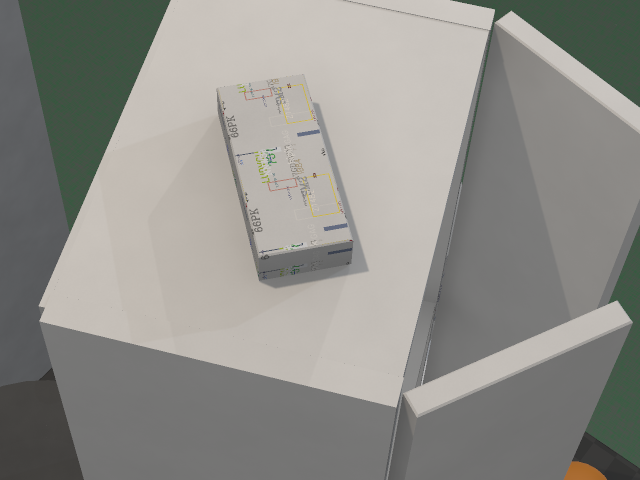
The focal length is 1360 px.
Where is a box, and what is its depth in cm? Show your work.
Position in the image: (283, 177)
Opposite edges: (236, 187), (330, 164)
Span in the image = √((330 - 236)² + (187 - 164)²) = 97 px
Actual span ≈ 4.8 cm
Distance = focal length × actual span / span in the image = 1360 × 4.8 / 97 = 67.3 cm
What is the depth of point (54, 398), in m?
1.285
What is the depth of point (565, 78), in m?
0.746
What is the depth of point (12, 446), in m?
1.270
